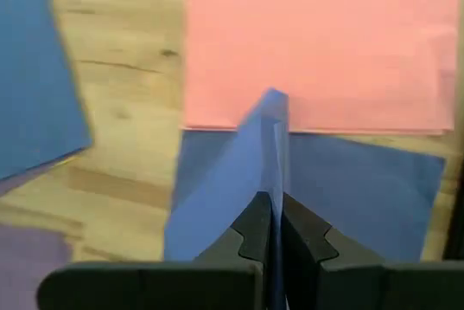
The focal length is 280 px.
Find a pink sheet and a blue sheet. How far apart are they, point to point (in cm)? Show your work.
Pink sheet: pixel (357, 56), depth ~ 32.0 cm
Blue sheet: pixel (28, 126), depth ~ 39.9 cm
Difference across the image ~ 44.7 cm
Depth difference = 39.9 - 32.0 = 7.9 cm
Total distance = sqrt(difference across the image**2 + depth difference**2) = sqrt(44.7**2 + 7.9**2) = 45.4 cm
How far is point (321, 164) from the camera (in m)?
0.332
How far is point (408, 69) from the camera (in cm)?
31.1
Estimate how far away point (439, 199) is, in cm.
31.0
